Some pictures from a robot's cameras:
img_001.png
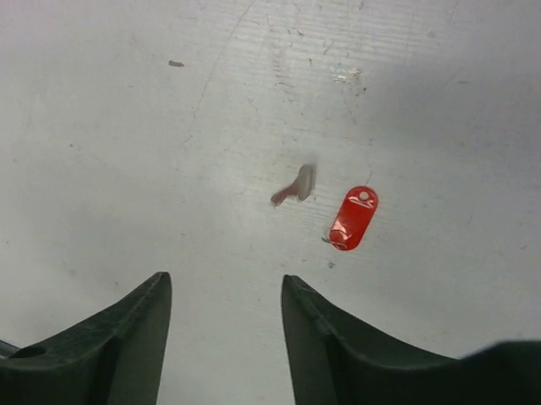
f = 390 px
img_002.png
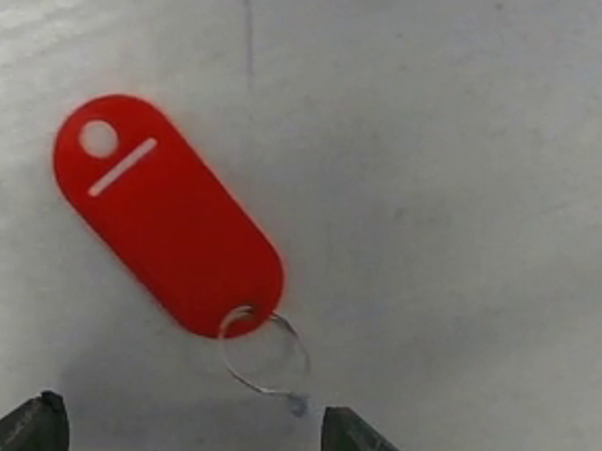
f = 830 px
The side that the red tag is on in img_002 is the left.
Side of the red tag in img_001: right.
